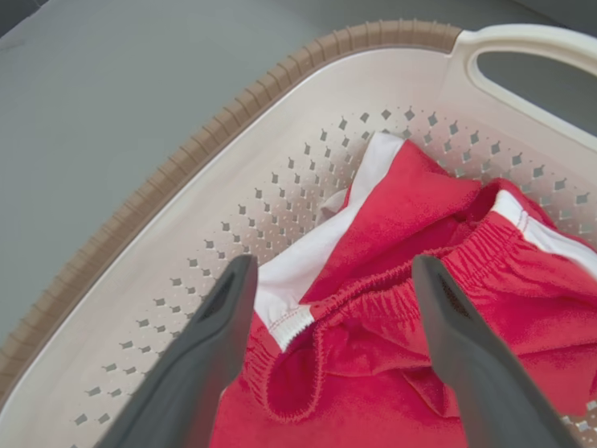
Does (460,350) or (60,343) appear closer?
(460,350)

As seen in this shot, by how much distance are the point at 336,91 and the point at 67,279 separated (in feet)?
0.49

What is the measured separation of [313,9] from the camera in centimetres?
44.4

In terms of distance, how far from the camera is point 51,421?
0.610 ft

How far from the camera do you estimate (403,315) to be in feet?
0.61

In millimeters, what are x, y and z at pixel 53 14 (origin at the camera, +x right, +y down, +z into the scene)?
(-301, -258, 497)

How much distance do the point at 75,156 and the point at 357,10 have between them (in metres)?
0.34

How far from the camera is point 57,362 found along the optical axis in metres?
0.18

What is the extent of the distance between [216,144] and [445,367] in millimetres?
138

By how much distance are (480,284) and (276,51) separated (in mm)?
356

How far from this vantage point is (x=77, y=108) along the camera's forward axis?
44.3cm

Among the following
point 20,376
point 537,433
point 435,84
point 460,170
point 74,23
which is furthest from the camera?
point 74,23

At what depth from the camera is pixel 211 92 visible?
16.63 inches

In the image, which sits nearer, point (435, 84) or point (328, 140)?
point (435, 84)

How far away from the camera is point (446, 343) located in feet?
0.24

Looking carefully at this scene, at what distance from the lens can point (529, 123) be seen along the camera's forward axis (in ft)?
0.57

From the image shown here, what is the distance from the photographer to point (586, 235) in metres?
0.19

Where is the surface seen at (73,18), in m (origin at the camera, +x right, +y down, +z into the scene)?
(-0.274, -0.251, 0.493)

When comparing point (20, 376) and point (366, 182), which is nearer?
point (20, 376)

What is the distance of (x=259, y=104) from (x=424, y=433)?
18.2 centimetres

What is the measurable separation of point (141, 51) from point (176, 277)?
13.89 inches

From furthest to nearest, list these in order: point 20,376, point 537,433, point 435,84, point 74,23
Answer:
point 74,23 → point 435,84 → point 20,376 → point 537,433

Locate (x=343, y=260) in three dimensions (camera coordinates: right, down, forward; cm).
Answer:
(2.4, 2.0, 21.2)
